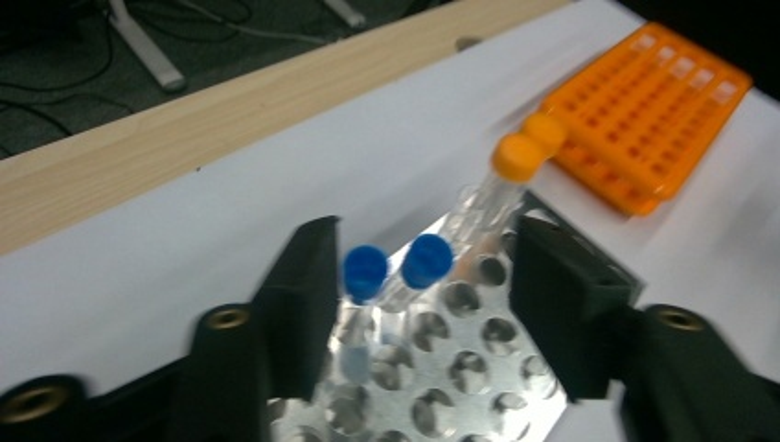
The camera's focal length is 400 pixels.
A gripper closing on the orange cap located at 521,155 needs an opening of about 2.0 centimeters.
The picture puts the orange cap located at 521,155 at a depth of 17.2 centimeters.
